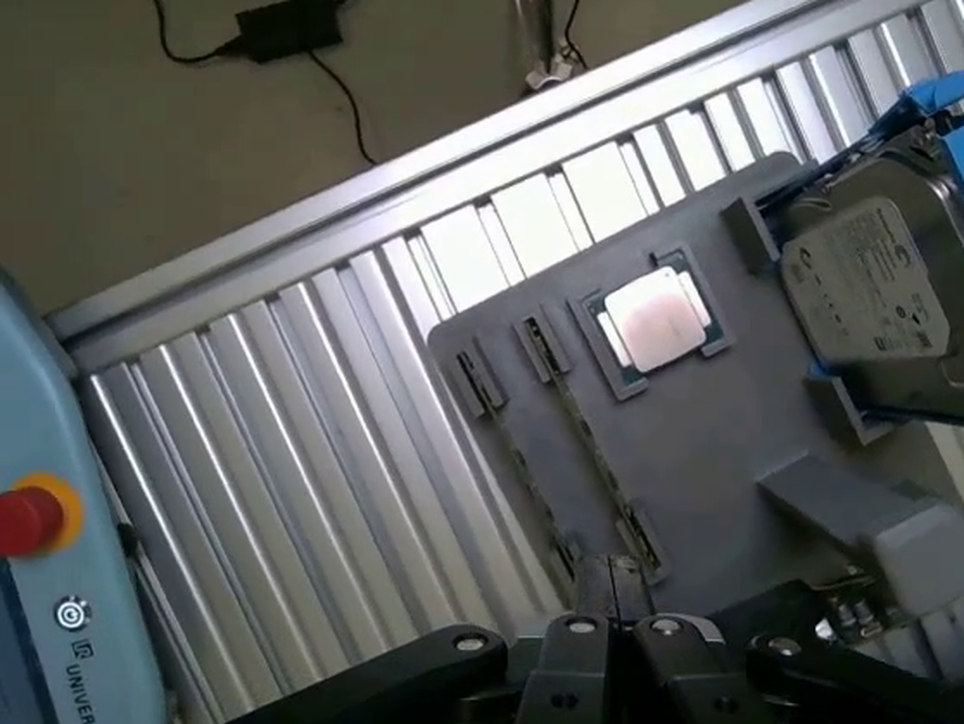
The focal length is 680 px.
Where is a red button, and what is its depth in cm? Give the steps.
Pixel: (31, 515)
Edge pixels: (31, 488), (31, 553)
Apparent span = 553 - 488 = 65 px
Real span ≈ 2.9 cm
Distance from the camera = focal length × real span / apparent span = 680 × 2.9 / 65 = 30.3 cm
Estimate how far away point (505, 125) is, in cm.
34.7
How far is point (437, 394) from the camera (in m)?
0.35
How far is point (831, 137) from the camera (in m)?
0.35
